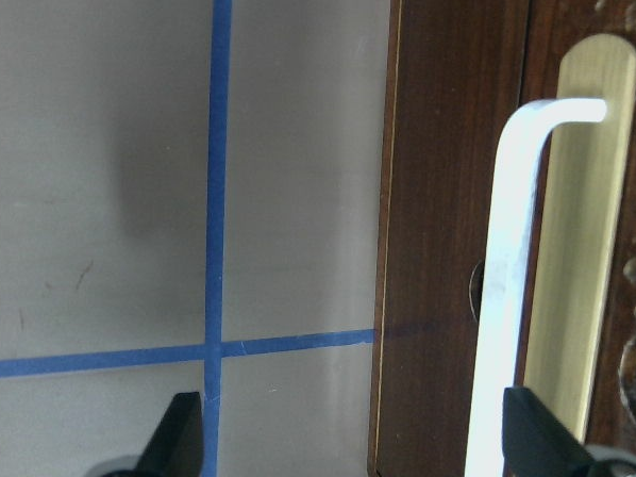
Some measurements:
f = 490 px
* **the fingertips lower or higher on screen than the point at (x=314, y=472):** higher
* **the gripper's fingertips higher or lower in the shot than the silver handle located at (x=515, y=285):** lower
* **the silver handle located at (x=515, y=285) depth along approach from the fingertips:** 7 millimetres
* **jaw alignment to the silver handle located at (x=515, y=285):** 55 millimetres to the right / 36 millimetres up
